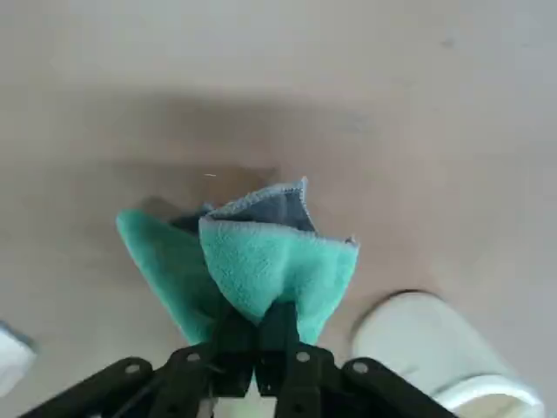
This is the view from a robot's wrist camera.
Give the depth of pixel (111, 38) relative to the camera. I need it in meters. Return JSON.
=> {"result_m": 0.228}
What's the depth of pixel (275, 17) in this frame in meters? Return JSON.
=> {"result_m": 0.240}
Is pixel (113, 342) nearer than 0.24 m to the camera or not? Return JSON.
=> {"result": false}
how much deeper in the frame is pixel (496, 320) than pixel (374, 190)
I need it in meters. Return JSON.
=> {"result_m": 0.132}
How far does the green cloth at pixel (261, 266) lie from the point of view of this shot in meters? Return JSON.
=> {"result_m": 0.132}
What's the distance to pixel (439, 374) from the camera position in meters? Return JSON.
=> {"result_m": 0.294}
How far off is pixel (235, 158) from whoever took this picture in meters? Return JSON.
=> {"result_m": 0.283}
